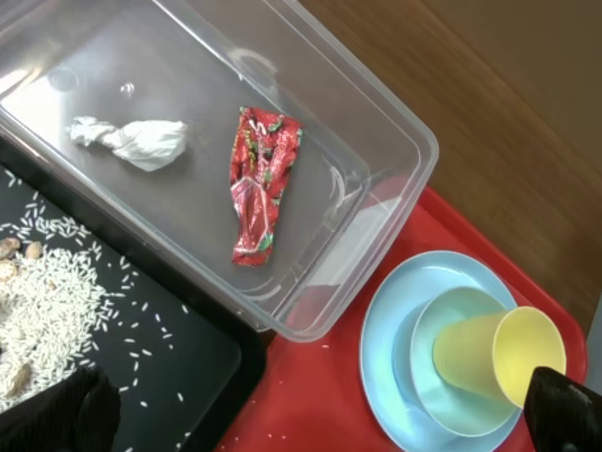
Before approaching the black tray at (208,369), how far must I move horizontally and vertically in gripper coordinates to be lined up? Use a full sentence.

To line the gripper up with the black tray at (208,369) in its own frame, it should move 84 millimetres left and 156 millimetres down.

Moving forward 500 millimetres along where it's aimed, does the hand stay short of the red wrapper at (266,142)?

no

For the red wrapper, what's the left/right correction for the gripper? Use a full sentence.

The left/right gap between the gripper fingers and the red wrapper measures 47 millimetres left.

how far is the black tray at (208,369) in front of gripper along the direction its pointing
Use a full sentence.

Counting only the direction the gripper points, the black tray at (208,369) is ahead of the jaw tips by 171 millimetres.

